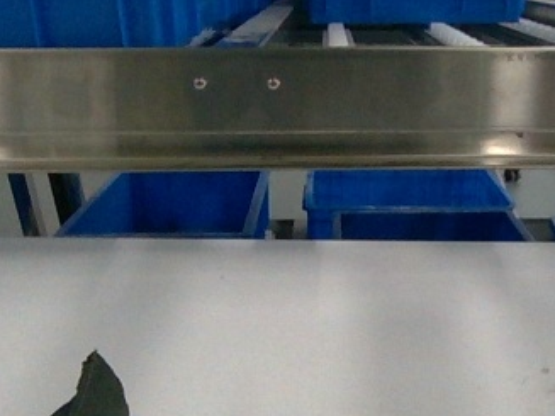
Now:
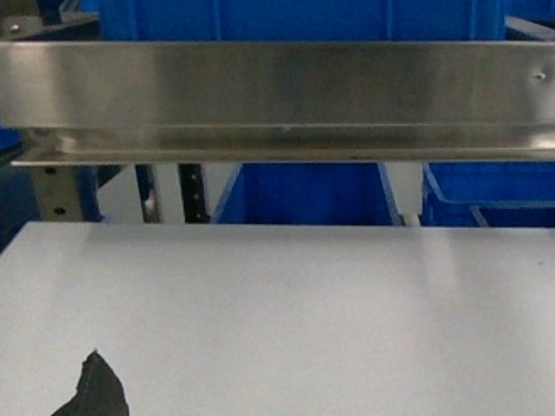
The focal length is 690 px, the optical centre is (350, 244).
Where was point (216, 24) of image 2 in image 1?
out of view
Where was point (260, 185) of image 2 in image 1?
[149, 194]
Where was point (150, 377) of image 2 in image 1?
out of view
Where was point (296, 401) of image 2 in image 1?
out of view
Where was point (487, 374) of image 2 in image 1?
hidden
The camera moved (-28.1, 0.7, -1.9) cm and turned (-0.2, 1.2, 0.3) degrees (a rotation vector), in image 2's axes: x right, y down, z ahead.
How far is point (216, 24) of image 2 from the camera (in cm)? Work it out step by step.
Same point in image 1: out of view, so can't triangulate
Depth by eye ≈ 53.2 cm
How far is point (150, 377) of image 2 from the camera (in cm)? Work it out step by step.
Same point in image 1: out of view, so can't triangulate
Depth by eye ≈ 47.3 cm
